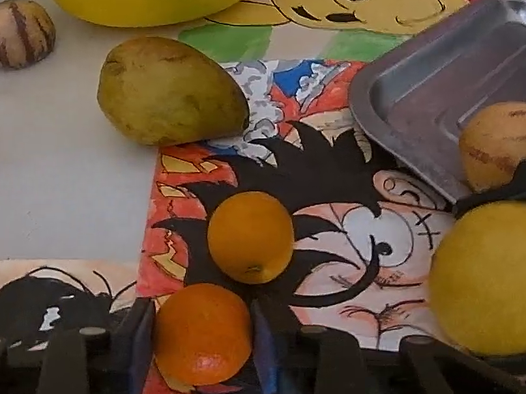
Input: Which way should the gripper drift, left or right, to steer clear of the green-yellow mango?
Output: right
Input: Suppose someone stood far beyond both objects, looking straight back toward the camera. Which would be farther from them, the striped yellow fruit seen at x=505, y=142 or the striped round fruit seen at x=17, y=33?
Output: the striped yellow fruit
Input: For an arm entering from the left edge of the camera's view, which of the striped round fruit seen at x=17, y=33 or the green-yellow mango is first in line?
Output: the striped round fruit
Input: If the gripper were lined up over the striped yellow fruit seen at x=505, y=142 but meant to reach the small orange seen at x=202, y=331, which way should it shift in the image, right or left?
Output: left
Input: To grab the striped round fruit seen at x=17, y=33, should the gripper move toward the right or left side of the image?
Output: left
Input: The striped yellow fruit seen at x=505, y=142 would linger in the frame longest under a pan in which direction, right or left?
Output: right
